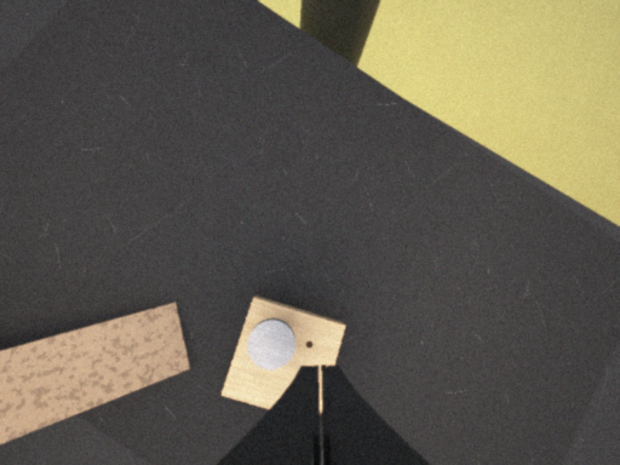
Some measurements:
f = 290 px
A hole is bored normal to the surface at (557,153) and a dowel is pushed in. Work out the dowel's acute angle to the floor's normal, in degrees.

0 deg

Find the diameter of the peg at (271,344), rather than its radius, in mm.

34 mm

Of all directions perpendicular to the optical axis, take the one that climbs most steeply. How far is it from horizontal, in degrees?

8 deg

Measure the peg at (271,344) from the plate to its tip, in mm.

9 mm

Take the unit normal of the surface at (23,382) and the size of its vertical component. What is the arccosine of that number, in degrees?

26 deg

